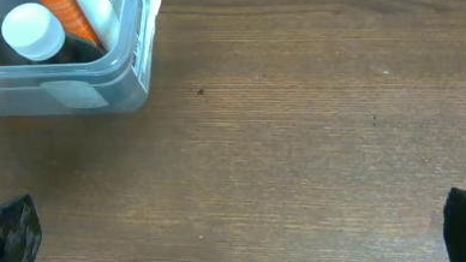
[request] Tell me how wide the round cap at (33, 31) is. (in centimeters) No need to be exact.
[reply] Approximately 3 cm
